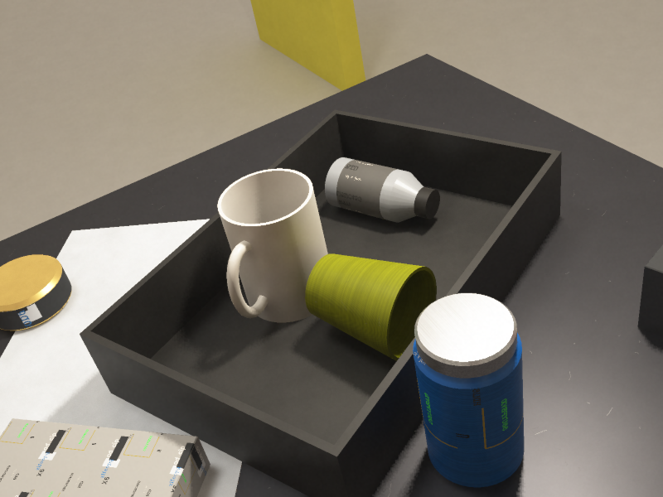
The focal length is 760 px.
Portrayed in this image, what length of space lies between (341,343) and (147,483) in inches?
8.05

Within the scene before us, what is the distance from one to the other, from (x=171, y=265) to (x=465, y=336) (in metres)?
0.313

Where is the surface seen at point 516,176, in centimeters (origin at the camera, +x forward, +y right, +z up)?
(75.2, 18.3, 7.1)

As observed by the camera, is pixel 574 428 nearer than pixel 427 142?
Yes

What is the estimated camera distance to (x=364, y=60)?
9.446 feet

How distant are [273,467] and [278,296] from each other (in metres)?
0.168

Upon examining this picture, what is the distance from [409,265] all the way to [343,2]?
2055 millimetres

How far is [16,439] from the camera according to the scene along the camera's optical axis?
1.974 ft

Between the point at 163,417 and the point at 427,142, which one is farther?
the point at 427,142

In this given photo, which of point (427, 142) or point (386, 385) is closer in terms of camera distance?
point (386, 385)

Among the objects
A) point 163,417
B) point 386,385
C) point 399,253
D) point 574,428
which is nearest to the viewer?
point 386,385

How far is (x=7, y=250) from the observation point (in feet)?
2.894

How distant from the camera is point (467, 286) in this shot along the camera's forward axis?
1.981 feet

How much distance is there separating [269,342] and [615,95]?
2.022 meters

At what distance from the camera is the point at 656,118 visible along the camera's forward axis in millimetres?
2245

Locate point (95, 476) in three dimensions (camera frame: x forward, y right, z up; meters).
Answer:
(0.560, -0.173, -0.168)

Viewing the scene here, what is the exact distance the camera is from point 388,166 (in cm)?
84.6

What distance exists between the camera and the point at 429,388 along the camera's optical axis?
19.27 inches

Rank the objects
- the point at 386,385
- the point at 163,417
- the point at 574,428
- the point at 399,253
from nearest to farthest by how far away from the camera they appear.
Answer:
1. the point at 386,385
2. the point at 574,428
3. the point at 163,417
4. the point at 399,253

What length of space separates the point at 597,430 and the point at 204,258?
376 millimetres

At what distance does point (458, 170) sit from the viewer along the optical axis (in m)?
0.791

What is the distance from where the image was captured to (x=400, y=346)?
647 millimetres

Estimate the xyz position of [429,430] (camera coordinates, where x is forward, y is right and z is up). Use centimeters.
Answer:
(52.6, 6.8, -12.5)
